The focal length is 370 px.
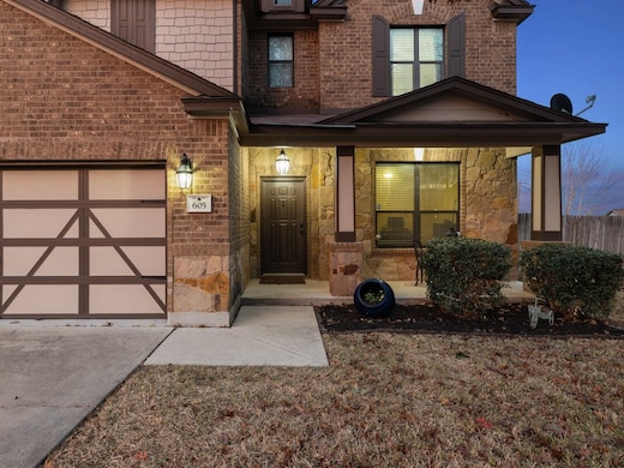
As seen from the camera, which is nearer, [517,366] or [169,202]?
[517,366]

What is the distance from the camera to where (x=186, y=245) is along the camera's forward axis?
5.70m

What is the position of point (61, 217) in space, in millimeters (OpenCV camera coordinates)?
(-4040, -262, 5742)

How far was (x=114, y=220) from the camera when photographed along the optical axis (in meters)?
5.81

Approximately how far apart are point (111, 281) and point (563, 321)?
7.29 m

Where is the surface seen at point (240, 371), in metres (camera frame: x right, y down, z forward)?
(-0.80, 1.53, 4.17)

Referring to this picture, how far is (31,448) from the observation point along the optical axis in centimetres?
265

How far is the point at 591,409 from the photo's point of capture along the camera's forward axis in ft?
11.9

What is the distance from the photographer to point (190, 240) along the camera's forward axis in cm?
572

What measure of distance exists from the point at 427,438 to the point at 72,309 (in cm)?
551

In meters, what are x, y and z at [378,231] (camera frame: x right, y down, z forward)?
(1.59, -0.08, 9.21)

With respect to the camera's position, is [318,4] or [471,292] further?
[318,4]

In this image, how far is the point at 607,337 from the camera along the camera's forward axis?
5.70m

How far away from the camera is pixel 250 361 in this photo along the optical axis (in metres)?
4.47

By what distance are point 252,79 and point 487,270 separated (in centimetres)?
674

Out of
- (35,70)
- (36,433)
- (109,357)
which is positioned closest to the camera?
(36,433)

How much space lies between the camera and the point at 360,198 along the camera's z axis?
900cm

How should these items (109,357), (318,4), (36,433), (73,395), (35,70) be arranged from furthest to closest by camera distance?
(318,4) → (35,70) → (109,357) → (73,395) → (36,433)

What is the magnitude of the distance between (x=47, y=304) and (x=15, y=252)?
0.98 metres

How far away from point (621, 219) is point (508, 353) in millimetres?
8592

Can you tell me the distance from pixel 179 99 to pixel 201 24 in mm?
3277

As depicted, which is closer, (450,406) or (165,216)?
(450,406)

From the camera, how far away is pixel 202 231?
5738 millimetres
